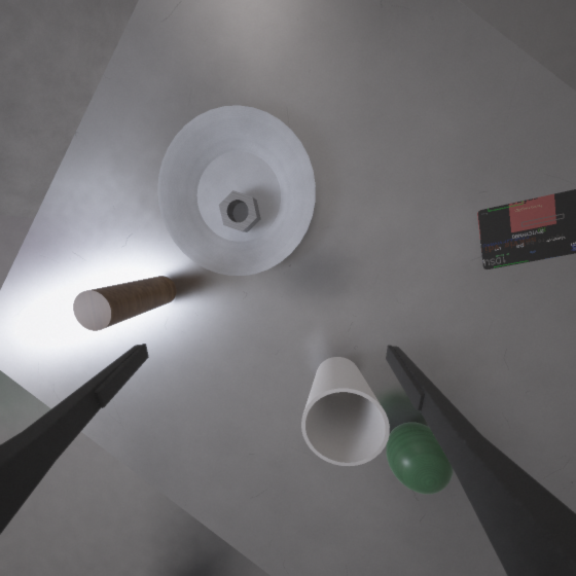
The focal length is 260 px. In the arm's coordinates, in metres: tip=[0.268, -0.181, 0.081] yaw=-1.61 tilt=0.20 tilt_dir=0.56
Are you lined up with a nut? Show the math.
Nut: at (230, 206)
Where the gripper would land: (297, 289)
Gap right in the image ≈ -0.061 m
Gap up in the image ≈ 0.080 m
Image right, in the arm's axes = (cos(yaw), sin(yaw)) = (cos(-1.61), sin(-1.61)) = (-0.039, -0.999)
Image up, in the arm's axes = (-sin(yaw), cos(yaw)) = (0.999, -0.039)
Move = gap right × image right + gap up × image up = -0.061 × (-0.039, -0.999) + 0.080 × (0.999, -0.039) = (0.082, 0.058) m
New position = tip + move = (0.268, -0.181) + (0.082, 0.058) = (0.350, -0.123) m
Distance to move = √(0.082² + 0.058²) = 0.100 m
Lined up (within 0.02 m)? 0.100 ≥ 0.02, so no
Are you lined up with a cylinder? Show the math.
Cylinder: at (121, 301)
Where the gripper would land: (297, 289)
Gap right in the image ≈ -0.131 m
Gap up in the image ≈ 0.001 m
Image right, in the arm's axes = (cos(yaw), sin(yaw)) = (cos(-1.61), sin(-1.61)) = (-0.039, -0.999)
Image up, in the arm's axes = (-sin(yaw), cos(yaw)) = (0.999, -0.039)
Move = gap right × image right + gap up × image up = -0.131 × (-0.039, -0.999) + 0.001 × (0.999, -0.039) = (0.006, 0.131) m
New position = tip + move = (0.268, -0.181) + (0.006, 0.131) = (0.274, -0.050) m
Distance to move = √(0.006² + 0.131²) = 0.131 m
Lined up (within 0.02 m)? 0.131 ≥ 0.02, so no
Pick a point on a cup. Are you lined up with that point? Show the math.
Cup: at (344, 416)
Where the gripper would land: (297, 289)
Gap right in the image ≈ 0.047 m
Gap up in the image ≈ -0.116 m
Image right, in the arm's axes = (cos(yaw), sin(yaw)) = (cos(-1.61), sin(-1.61)) = (-0.039, -0.999)
Image up, in the arm's axes = (-sin(yaw), cos(yaw)) = (0.999, -0.039)
Move = gap right × image right + gap up × image up = 0.047 × (-0.039, -0.999) + (-0.116) × (0.999, -0.039) = (-0.118, -0.042) m
New position = tip + move = (0.268, -0.181) + (-0.118, -0.042) = (0.150, -0.223) m
Distance to move = √((-0.118)² + (-0.042)²) = 0.125 m
Lined up (within 0.02 m)? 0.125 ≥ 0.02, so no
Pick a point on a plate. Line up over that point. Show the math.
Plate: at (245, 167)
Where the gripper would land: (297, 289)
Gap right in the image ≈ -0.050 m
Gap up in the image ≈ 0.116 m
Image right, in the arm's axes = (cos(yaw), sin(yaw)) = (cos(-1.61), sin(-1.61)) = (-0.039, -0.999)
Image up, in the arm's axes = (-sin(yaw), cos(yaw)) = (0.999, -0.039)
Move = gap right × image right + gap up × image up = -0.050 × (-0.039, -0.999) + 0.116 × (0.999, -0.039) = (0.118, 0.045) m
New position = tip + move = (0.268, -0.181) + (0.118, 0.045) = (0.386, -0.136) m
Distance to move = √(0.118² + 0.045²) = 0.126 m
Already lined up (within 0.02 m)? 0.126 ≥ 0.02, so no
